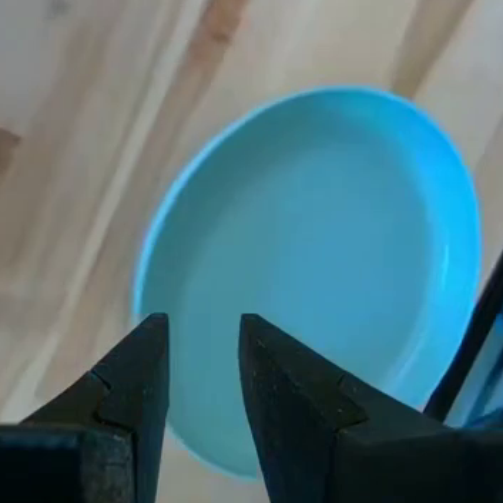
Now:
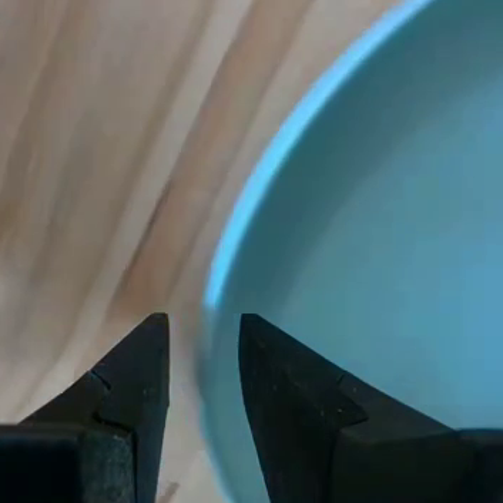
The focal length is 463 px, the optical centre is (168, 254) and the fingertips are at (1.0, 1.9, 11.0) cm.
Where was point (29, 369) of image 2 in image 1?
[29, 339]
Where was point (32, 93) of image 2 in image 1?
[37, 175]
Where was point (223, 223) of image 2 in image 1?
[142, 240]
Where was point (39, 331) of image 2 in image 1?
[36, 313]
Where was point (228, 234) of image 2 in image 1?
[146, 244]
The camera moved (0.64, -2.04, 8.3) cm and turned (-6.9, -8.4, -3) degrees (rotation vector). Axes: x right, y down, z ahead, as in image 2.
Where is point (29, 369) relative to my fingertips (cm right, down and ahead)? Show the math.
Same point in image 1: (29, 339)
Lens distortion: small
Corrected for the turn = (29, 339) rotated by (6.9, 8.4, 3) degrees = (99, 275)
Disparity in y = 275 - 369 = -94 px
Pixels from centre = 275 - 254 = 21 px
Depth = (focal length * move down - pixels from centre * move ahead) / disparity = (463 * (-2.04) - 21 * 8.3) / (-94) = (-944.52 - 174.3) / (-94) = -1118.82 / (-94) = 11.9 cm
Right of the camera = (x - centre x) * depth / focal length = (29 - 168) * 11.9 / 463 = -3.6 cm
Down from the camera = (y - centre y) * depth / focal length = (369 - 254) * 11.9 / 463 = 3.0 cm
Offset = (right, down, depth) - fingertips = (-3.6, 3.0, 11.9) - (1.0, 1.9, 11.0) = (-4.6, 1.1, 0.9) cm
Between the fingers? maybe
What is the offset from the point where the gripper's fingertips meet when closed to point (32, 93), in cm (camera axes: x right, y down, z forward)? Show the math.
Same point in image 1: (37, 175)
Lens distortion: small
Corrected for the turn = (37, 175) rotated by (6.9, 8.4, 3) degrees = (111, 114)
Disparity in x = 111 - 32 = 79 px
Pixels from centre = 111 - 168 = -57 px
Depth = (focal length * move right - pixels from centre * move ahead) / disparity = (463 * 0.64 - (-57) * 8.3) / 79 = (296.32 - (-473.1)) / 79 = 769.42 / 79 = 9.7 cm
Right of the camera = (x - centre x) * depth / focal length = (32 - 168) * 9.7 / 463 = -2.8 cm
Down from the camera = (y - centre y) * depth / focal length = (93 - 254) * 9.7 / 463 = -3.4 cm
Offset = (right, down, depth) - fingertips = (-2.8, -3.4, 9.7) - (1.0, 1.9, 11.0) = (-3.8, -5.3, -1.3) cm
Between the fingers? no
